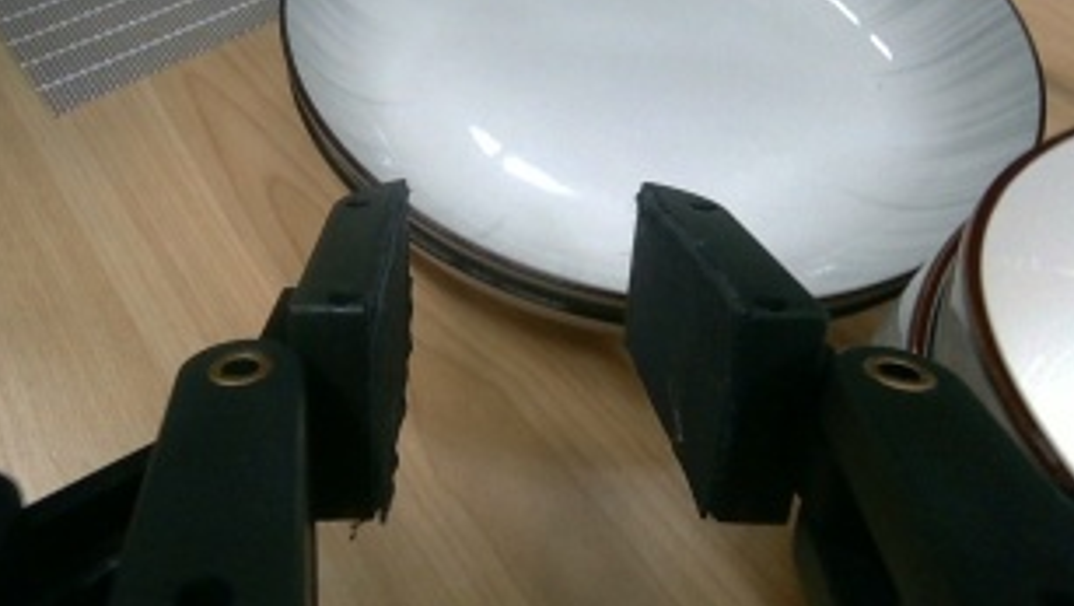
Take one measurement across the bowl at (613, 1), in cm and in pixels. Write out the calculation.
True size ≈ 16.9 cm
Edge pixels: (292, 68), (1037, 68)
Apparent size = 1037 − 292 = 745 px
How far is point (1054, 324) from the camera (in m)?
0.10
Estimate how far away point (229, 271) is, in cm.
18.2
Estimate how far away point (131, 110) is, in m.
0.21
